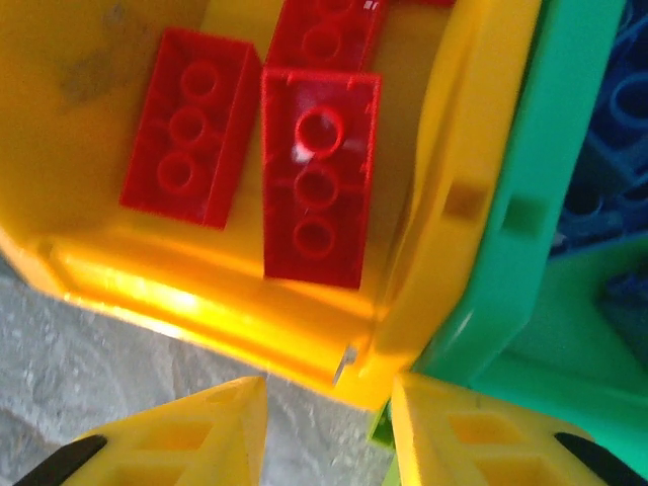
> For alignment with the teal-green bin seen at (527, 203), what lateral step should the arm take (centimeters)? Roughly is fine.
Around 3 cm right.
